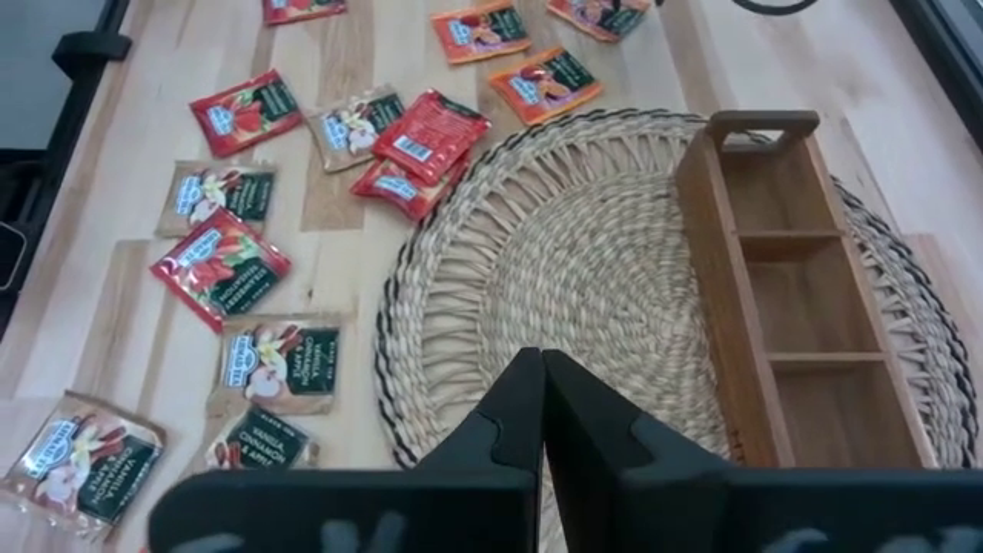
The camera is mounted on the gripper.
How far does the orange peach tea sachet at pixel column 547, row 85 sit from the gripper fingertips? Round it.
Looks like 36 cm.

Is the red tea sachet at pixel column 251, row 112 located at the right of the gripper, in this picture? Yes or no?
no

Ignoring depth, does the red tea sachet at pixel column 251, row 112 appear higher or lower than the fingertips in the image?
In the image, the red tea sachet at pixel column 251, row 112 appears higher than the fingertips.

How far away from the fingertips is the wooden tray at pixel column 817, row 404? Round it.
Around 27 cm to the wooden tray.

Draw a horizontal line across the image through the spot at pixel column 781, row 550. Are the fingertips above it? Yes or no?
Yes.

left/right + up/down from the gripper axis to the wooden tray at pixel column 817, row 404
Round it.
Shift 18 cm right and 12 cm down.

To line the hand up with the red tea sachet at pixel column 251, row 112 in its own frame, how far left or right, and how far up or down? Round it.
It's 21 cm left and 4 cm up.

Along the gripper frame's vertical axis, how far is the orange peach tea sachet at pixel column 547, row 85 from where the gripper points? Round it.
It's 6 cm up.

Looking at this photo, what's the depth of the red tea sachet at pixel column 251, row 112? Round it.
Roughly 40 cm from the viewpoint.

